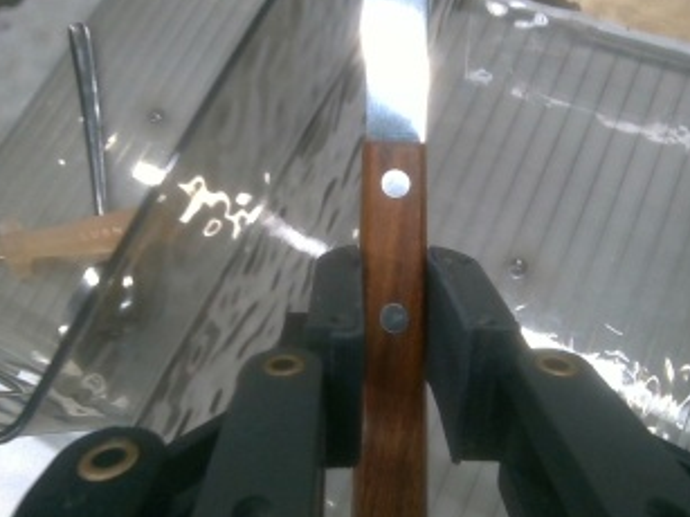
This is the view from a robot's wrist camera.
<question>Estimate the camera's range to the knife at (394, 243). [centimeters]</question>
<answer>8.5 cm</answer>
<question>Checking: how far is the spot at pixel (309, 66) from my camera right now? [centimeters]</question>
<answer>20.3 cm</answer>
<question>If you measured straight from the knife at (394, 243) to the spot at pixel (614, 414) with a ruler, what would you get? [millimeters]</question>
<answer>42 mm</answer>
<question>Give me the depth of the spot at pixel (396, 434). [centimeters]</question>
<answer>8.5 cm</answer>
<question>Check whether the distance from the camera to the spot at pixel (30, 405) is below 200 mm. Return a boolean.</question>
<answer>True</answer>
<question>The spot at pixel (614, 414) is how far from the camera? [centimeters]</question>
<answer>5.8 cm</answer>
